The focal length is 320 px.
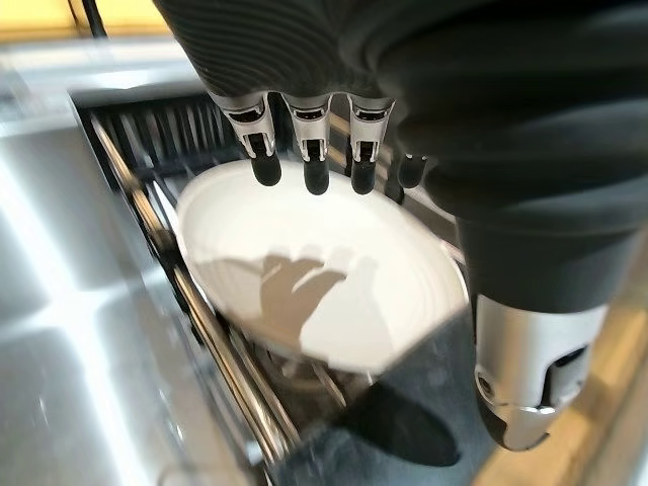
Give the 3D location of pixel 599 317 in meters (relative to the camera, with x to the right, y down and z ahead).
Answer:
(0.051, 0.011, 0.060)

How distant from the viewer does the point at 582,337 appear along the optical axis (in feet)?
0.20

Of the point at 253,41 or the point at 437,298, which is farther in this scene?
the point at 437,298

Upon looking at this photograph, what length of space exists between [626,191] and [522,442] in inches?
2.64

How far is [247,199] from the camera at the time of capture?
0.27 metres

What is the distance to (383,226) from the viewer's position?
0.29 meters

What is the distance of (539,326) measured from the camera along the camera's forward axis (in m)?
0.06

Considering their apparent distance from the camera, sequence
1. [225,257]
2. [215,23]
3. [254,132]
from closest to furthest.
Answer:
1. [215,23]
2. [254,132]
3. [225,257]

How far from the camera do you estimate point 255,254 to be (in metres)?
0.24

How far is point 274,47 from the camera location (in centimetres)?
6.9

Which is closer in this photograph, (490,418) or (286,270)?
(490,418)

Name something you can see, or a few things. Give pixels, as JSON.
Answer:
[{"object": "plate", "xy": [334, 288]}]

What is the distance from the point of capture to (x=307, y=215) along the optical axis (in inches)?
11.20

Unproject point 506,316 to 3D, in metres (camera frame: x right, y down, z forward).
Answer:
(0.035, 0.011, 0.064)

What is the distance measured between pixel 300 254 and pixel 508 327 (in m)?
0.20

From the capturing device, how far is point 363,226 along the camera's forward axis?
290mm

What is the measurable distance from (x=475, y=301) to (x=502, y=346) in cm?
1.1

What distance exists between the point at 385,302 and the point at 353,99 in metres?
0.15
